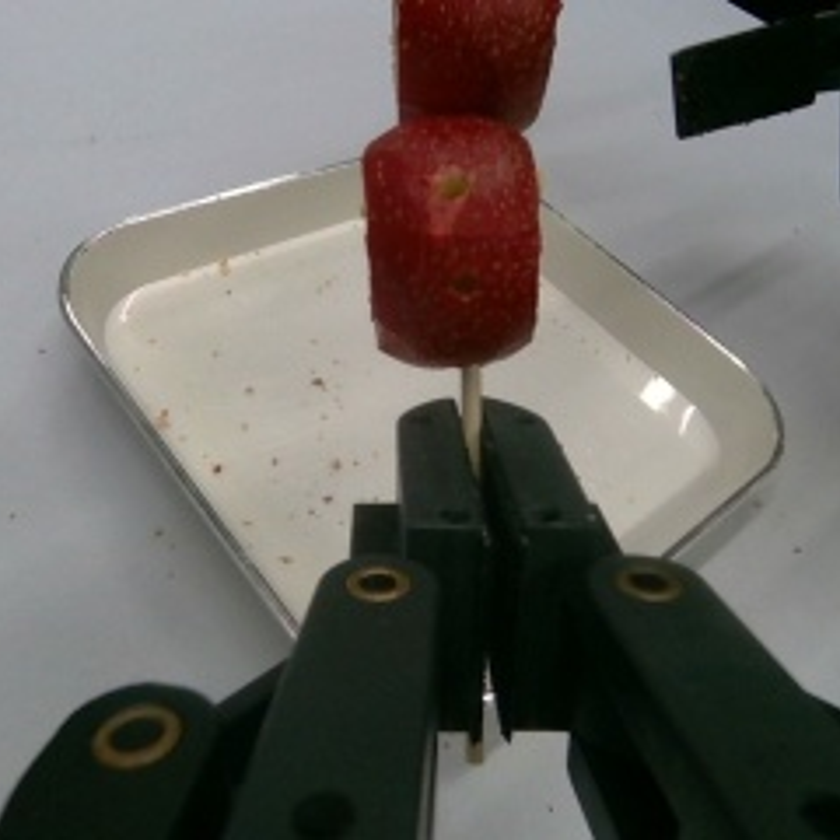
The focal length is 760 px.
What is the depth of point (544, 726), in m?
0.077
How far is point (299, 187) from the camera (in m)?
0.228
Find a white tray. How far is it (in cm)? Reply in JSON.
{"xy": [218, 288], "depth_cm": 21.4}
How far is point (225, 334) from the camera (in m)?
0.203
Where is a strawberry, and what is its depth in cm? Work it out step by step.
Pixel: (449, 166)
Edge pixels: (446, 115), (461, 367)
Apparent span = √((461 − 446)² + (367 − 115)²) = 252 px
Real span ≈ 2.8 cm
Depth = focal length × real span / apparent span = 760 × 2.8 / 252 = 8.4 cm
